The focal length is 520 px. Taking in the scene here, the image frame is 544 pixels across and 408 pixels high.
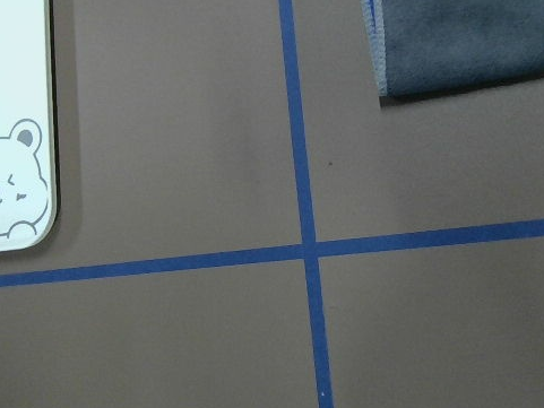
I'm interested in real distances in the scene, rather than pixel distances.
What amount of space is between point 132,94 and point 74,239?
0.411 ft

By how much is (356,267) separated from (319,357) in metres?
0.064

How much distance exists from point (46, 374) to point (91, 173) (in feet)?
0.543

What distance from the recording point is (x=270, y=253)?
35.9 cm

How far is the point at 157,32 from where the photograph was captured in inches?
15.68

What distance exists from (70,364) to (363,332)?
235 mm

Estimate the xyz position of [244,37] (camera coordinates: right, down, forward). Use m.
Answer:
(-0.020, -0.120, 0.372)

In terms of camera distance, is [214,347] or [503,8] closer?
[503,8]

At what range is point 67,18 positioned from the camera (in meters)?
0.432

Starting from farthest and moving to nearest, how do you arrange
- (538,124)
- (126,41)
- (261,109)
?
(126,41), (261,109), (538,124)

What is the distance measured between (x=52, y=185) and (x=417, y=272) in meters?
0.294

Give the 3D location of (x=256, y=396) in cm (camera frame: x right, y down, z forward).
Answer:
(-1.1, 13.0, 36.0)

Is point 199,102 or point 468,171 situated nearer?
point 468,171

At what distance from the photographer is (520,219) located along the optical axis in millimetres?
305

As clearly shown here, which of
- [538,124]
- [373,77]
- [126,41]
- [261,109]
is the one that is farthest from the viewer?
[126,41]

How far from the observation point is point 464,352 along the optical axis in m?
0.314

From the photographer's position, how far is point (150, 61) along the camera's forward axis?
0.400 m

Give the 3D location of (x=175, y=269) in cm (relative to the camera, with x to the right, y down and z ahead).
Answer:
(-7.0, 4.8, 38.5)

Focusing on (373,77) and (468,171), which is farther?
(373,77)

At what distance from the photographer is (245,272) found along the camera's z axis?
0.365 metres

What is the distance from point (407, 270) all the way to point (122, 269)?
0.696 ft

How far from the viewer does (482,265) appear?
1.023 feet

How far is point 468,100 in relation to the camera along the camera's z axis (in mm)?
317
